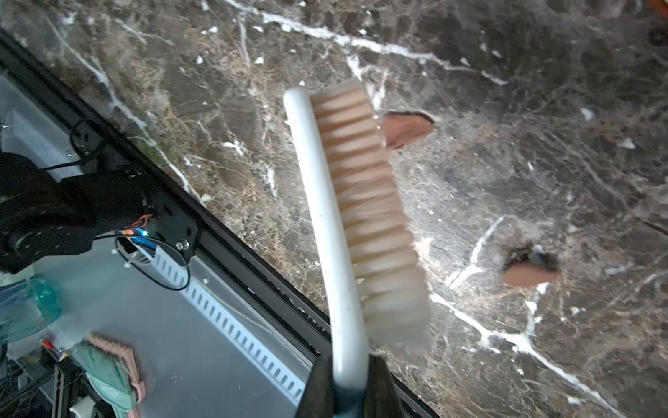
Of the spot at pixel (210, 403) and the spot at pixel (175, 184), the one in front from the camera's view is the spot at pixel (175, 184).
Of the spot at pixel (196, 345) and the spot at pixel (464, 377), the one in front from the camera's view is the spot at pixel (464, 377).
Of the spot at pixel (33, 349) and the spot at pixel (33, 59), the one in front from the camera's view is the spot at pixel (33, 59).
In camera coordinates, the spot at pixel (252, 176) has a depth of 28.7 cm.
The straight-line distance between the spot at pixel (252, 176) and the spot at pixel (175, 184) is 11.5 cm.
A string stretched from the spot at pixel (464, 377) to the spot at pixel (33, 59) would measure 61.5 cm.
